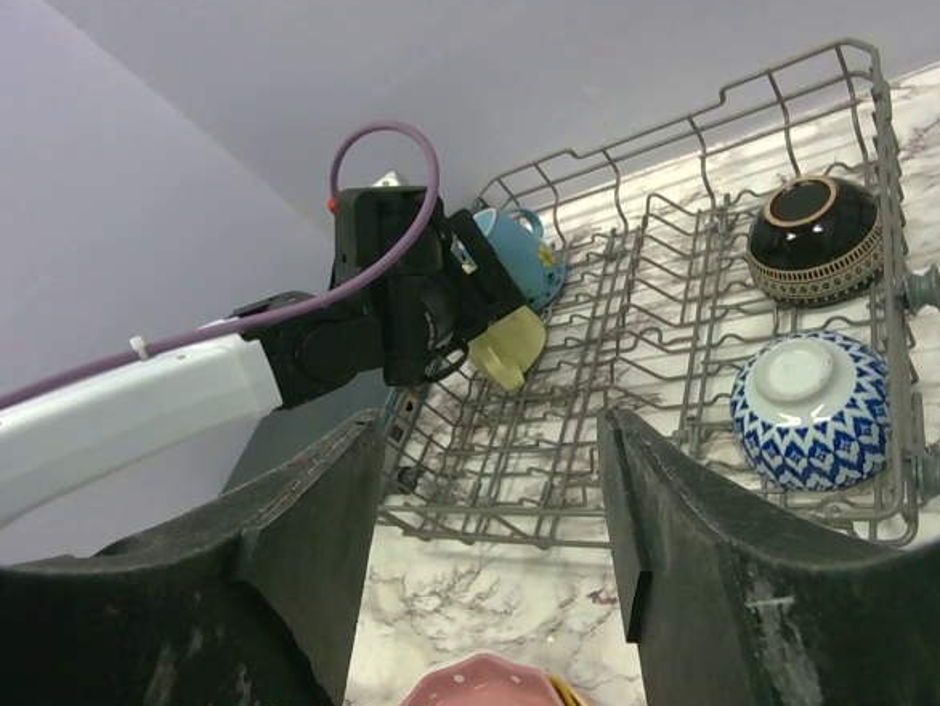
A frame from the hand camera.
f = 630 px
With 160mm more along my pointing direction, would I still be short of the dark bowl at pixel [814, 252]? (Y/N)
Y
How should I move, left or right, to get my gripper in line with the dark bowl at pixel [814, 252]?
right
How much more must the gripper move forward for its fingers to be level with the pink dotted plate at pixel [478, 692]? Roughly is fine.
about 13mm
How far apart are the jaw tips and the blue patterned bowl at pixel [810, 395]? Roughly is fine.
about 306mm
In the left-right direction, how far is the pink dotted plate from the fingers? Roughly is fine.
left 21mm
